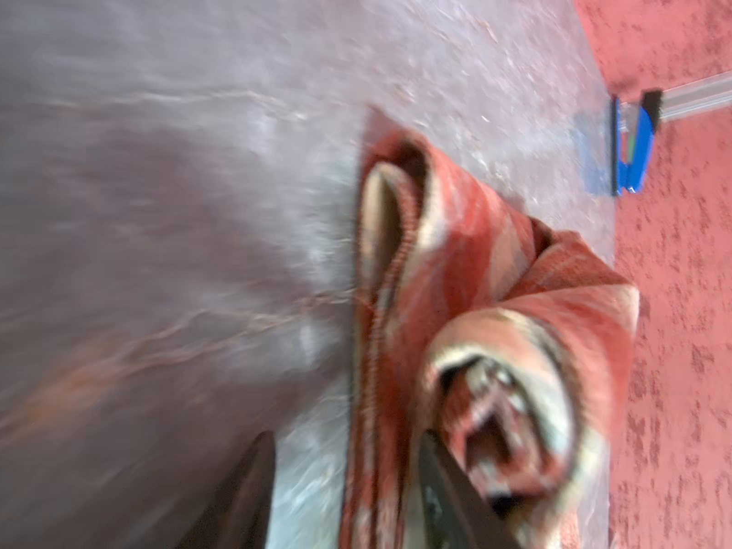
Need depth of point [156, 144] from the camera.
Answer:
0.074 meters
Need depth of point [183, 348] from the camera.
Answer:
0.079 meters
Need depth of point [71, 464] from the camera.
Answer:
0.063 meters
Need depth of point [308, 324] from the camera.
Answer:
0.108 meters
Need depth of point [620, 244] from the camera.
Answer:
0.628 meters
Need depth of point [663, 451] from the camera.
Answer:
0.566 meters
